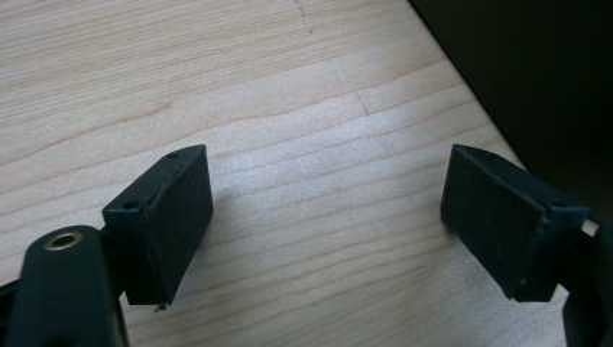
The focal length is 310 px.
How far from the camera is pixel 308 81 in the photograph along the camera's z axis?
0.124m

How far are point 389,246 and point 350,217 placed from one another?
1.5 cm

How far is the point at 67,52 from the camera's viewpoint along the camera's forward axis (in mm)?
130

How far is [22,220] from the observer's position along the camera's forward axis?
0.100 meters

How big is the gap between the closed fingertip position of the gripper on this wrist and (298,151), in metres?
0.016

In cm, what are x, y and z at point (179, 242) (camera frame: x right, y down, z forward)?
(-3.0, 1.6, 7.3)

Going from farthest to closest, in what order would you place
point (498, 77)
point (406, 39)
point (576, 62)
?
point (406, 39), point (498, 77), point (576, 62)

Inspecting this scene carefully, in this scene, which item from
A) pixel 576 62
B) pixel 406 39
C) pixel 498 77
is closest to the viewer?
pixel 576 62

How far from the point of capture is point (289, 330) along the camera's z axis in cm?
8.7

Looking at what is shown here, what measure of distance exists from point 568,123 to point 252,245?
0.099 metres

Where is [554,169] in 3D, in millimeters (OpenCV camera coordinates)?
(78, -1, 98)

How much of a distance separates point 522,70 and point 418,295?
7.7cm

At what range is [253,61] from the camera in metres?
0.128

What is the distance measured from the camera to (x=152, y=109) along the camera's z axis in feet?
0.387

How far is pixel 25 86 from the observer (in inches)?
4.81

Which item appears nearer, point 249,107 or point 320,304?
point 320,304

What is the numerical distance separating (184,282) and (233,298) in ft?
0.051

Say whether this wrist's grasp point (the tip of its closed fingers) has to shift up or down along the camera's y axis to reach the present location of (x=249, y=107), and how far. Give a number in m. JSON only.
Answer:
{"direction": "up", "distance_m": 0.027}

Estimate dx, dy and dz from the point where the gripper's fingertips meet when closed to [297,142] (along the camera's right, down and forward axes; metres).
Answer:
(-0.013, -0.013, 0.001)

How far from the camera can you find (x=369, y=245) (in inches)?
3.83

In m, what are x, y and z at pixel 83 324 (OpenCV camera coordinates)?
(-0.032, 0.022, 0.045)

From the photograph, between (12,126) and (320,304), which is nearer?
(320,304)

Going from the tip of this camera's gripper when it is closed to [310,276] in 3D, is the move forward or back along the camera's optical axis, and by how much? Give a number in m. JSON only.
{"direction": "back", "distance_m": 0.018}

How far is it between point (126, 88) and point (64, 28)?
4.8 cm

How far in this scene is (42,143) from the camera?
0.365 ft

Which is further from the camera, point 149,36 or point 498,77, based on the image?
point 149,36

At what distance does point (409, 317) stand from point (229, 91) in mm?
99
